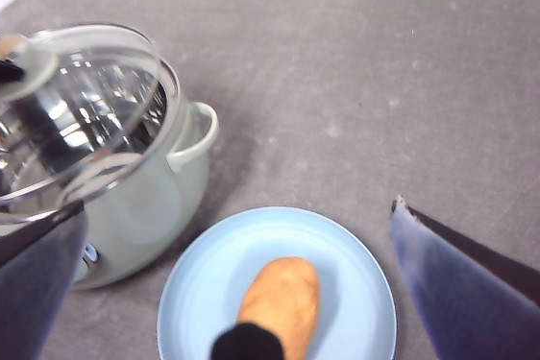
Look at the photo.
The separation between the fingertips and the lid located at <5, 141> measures 0.413 m.
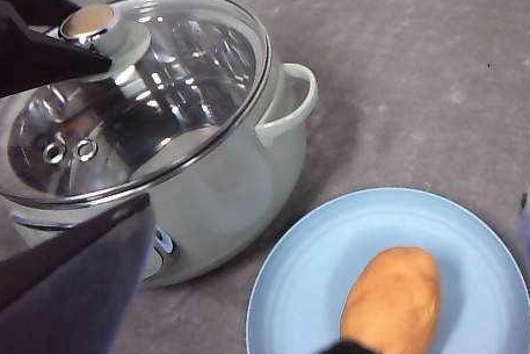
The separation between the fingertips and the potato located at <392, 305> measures 0.228 m.
